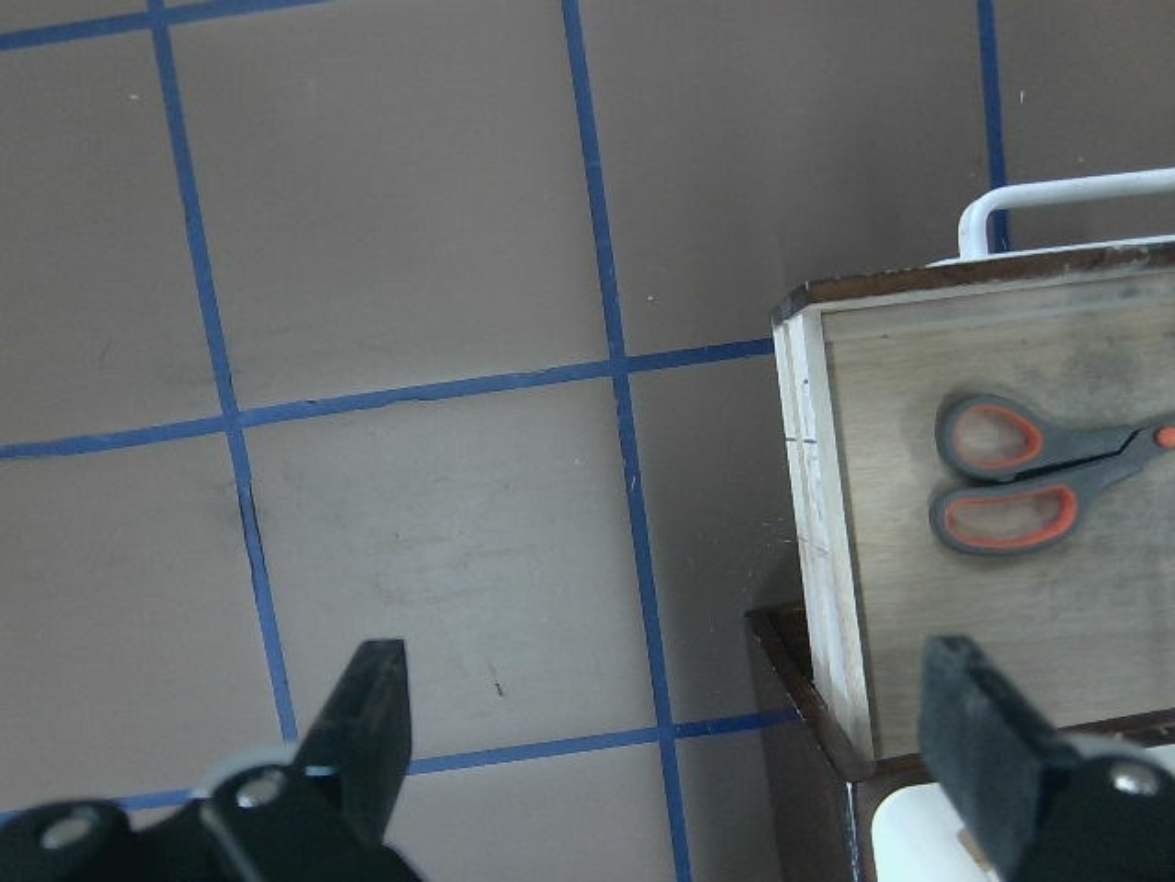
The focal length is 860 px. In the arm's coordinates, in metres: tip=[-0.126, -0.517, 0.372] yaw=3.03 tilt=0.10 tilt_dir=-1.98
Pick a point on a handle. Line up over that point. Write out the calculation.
Handle: pixel (1067, 192)
Spot straight below the gripper: (616, 436)
Error right in the image ≈ 0.197 m
Error up in the image ≈ 0.120 m
Image right, in the arm's axes = (cos(yaw), sin(yaw)) = (cos(3.03), sin(3.03)) = (-0.994, 0.111)
Image up, in the arm's axes = (-sin(yaw), cos(yaw)) = (-0.111, -0.994)
Move = error right × image right + error up × image up = 0.197 × (-0.994, 0.111) + 0.120 × (-0.111, -0.994) = (-0.209, -0.097) m
New position = tip + move = (-0.126, -0.517) + (-0.209, -0.097) = (-0.335, -0.614) m
Length of the move = √((-0.209)² + (-0.097)²) = 0.230 m
Already lined up (within 0.02 m)? 0.230 ≥ 0.02, so no
